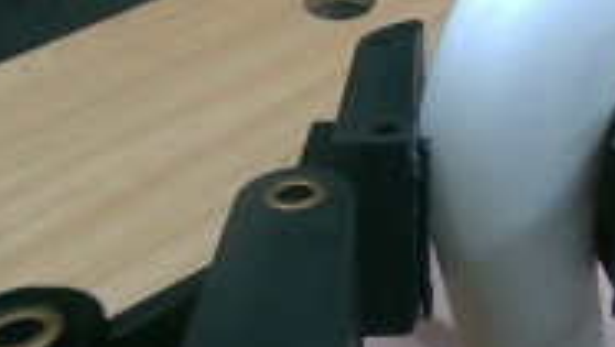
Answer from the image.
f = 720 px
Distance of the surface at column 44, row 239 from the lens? 37.3 cm
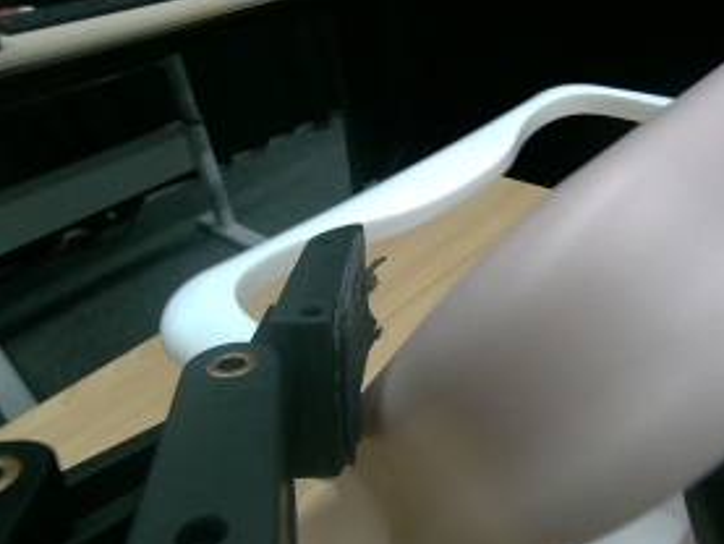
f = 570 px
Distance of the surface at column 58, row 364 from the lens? 155.6 cm
